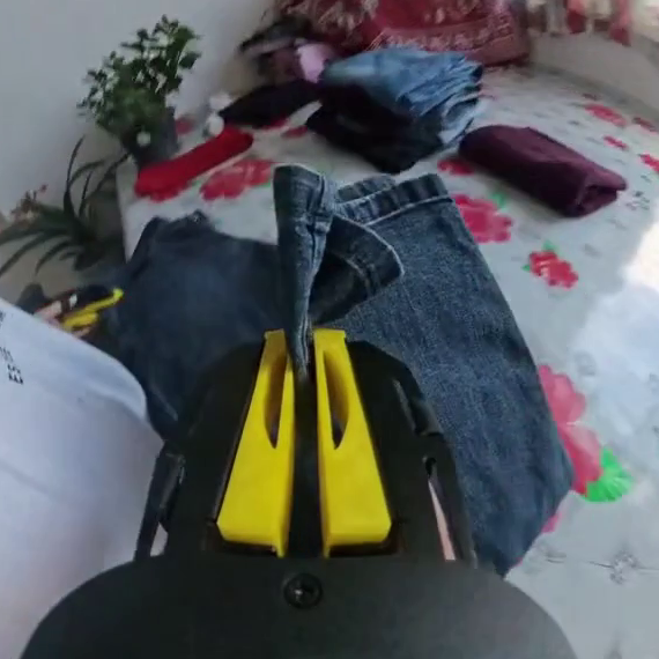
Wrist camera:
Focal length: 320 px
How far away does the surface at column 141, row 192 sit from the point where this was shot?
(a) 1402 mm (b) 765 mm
b
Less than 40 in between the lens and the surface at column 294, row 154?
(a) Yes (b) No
a
